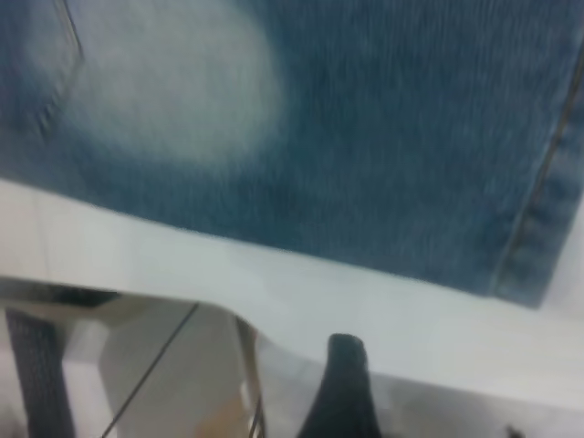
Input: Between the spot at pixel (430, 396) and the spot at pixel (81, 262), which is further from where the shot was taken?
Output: the spot at pixel (81, 262)
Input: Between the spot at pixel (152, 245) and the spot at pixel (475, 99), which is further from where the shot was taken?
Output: the spot at pixel (152, 245)
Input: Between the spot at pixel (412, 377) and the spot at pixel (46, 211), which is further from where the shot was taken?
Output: the spot at pixel (46, 211)
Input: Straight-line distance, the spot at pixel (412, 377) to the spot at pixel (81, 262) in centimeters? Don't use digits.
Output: twenty-four centimetres
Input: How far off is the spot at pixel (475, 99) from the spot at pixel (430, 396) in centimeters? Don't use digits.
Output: fourteen centimetres
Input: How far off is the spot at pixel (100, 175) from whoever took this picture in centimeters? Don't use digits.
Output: thirty-four centimetres
